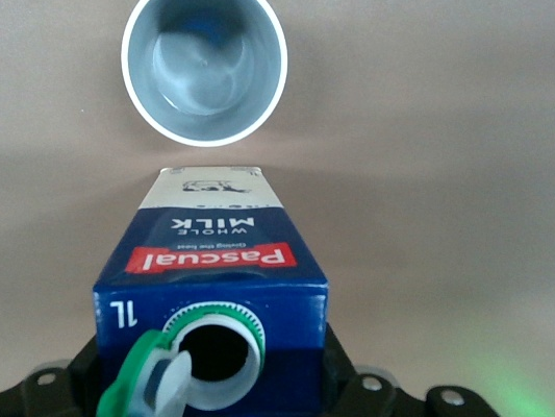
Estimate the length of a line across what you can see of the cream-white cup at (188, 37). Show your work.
Actual span: about 8.0 cm
Endpoints: (137, 5), (280, 97)
Span in pixels = sqrt((280 - 137)^2 + (97 - 5)^2) = 170 px
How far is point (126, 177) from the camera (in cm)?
30.8
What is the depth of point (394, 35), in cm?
29.5
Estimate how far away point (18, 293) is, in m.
0.327
